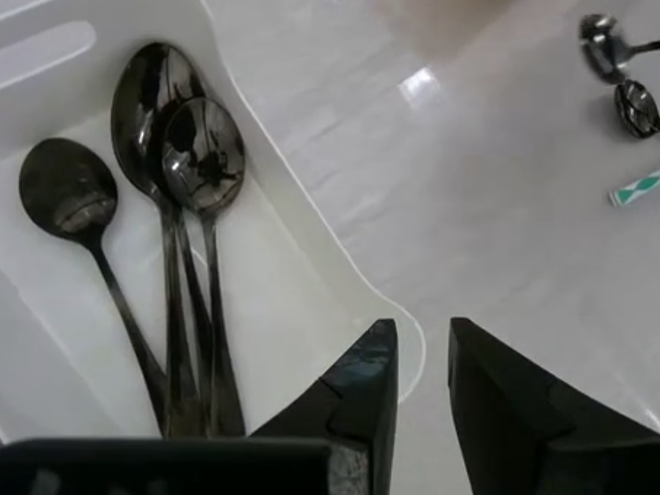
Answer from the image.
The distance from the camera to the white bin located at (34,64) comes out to 20.7 cm.
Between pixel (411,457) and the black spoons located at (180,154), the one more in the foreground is the black spoons located at (180,154).
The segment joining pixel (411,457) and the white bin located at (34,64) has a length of 26.4 cm.
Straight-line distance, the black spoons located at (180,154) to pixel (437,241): 15.3 cm.
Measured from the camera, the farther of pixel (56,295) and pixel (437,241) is pixel (437,241).
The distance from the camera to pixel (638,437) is 5.2 cm.
